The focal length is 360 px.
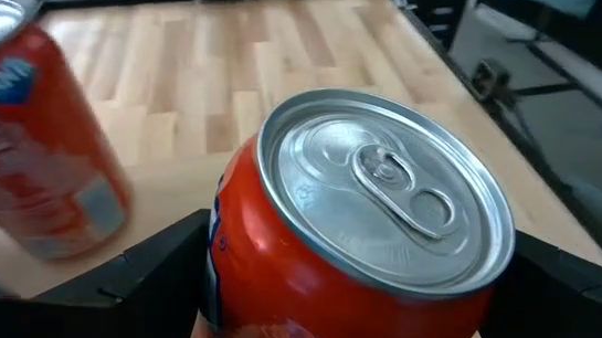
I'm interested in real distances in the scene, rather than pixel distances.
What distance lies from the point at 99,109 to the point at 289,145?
1.729ft

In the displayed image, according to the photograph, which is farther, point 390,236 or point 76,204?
point 76,204

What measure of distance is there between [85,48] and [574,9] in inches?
99.66

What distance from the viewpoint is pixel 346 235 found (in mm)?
71

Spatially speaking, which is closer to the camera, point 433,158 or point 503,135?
point 433,158

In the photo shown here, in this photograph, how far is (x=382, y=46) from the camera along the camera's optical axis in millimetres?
646

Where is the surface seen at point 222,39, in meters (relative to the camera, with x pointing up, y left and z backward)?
(0.240, 0.146, -0.656)

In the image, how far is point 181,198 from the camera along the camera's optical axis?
232mm

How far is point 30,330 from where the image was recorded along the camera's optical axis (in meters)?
0.040

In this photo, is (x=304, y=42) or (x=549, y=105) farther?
(x=549, y=105)

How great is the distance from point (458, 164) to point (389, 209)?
0.029m

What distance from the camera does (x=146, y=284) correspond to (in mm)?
65

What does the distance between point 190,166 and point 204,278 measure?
17.3cm

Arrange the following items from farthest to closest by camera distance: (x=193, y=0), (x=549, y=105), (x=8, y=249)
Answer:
(x=549, y=105)
(x=193, y=0)
(x=8, y=249)

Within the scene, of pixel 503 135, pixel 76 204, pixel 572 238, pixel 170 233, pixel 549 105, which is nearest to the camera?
pixel 170 233

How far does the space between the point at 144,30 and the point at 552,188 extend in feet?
2.347

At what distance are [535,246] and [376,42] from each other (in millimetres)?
638

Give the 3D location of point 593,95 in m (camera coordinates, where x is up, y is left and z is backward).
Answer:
(0.411, -1.638, -1.988)

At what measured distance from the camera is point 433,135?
99mm

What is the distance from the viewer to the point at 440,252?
0.243ft

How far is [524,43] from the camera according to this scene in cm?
237.1

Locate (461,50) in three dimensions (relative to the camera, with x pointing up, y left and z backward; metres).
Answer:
(0.766, -1.033, -2.293)

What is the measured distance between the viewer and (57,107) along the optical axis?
0.149 meters
